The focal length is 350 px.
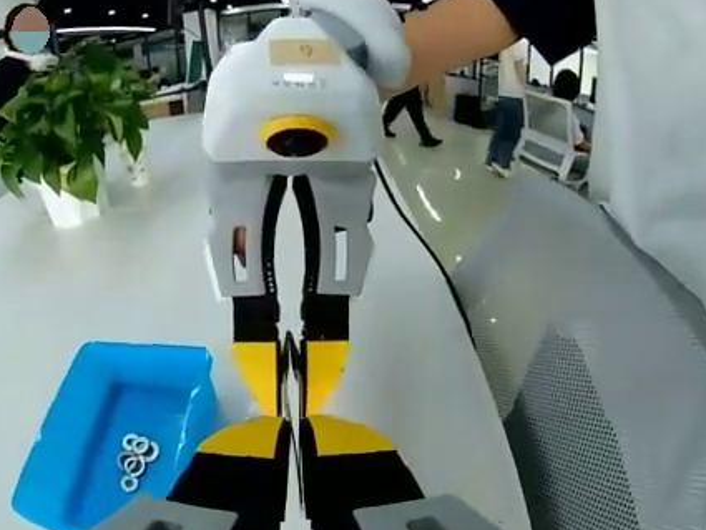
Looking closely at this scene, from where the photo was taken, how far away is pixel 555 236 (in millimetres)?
295

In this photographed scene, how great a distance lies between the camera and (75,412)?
0.631 ft

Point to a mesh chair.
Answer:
[618,409]

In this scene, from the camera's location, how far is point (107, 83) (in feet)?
1.358

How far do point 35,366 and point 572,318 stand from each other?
525 mm

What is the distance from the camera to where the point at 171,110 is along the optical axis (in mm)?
2269

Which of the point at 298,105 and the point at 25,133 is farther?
the point at 25,133

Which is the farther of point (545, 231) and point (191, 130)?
point (191, 130)

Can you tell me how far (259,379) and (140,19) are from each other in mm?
6047

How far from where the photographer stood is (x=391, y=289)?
39.9cm

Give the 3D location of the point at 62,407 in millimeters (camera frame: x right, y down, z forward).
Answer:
(-211, 112, 179)

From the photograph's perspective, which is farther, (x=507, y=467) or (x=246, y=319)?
(x=507, y=467)

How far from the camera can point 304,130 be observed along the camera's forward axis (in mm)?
113

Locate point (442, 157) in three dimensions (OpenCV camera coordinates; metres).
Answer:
(1.013, -1.164, 3.649)

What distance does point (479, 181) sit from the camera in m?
3.091

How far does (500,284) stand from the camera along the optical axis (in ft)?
1.140

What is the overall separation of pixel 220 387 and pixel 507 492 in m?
0.251

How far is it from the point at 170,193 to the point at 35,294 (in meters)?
0.348
